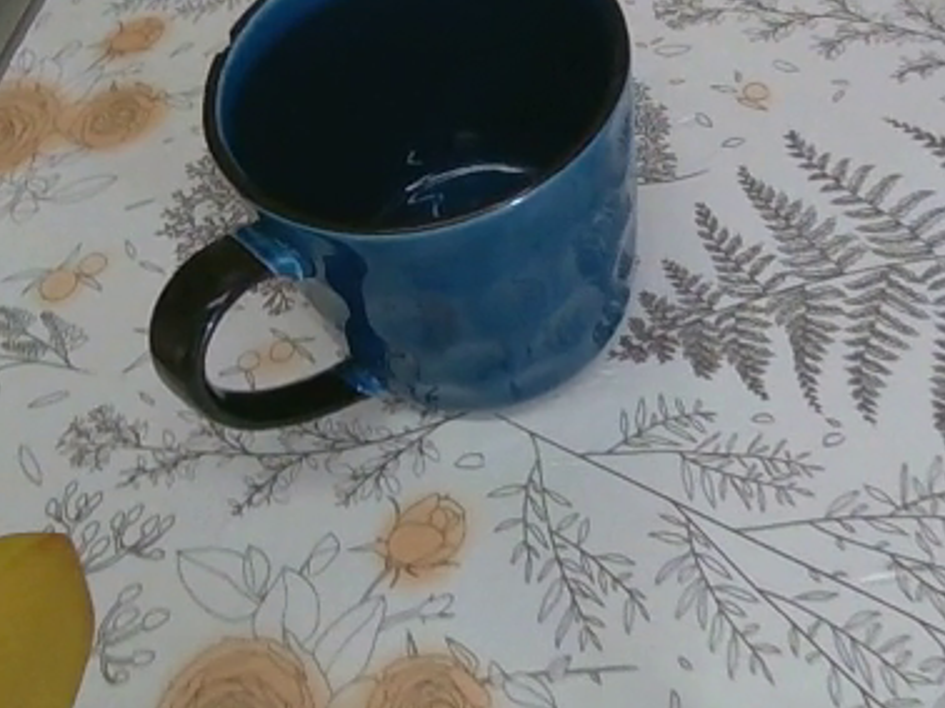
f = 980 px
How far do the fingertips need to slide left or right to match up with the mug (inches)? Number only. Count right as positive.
-1.5
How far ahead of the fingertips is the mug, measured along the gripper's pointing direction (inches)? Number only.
6.7
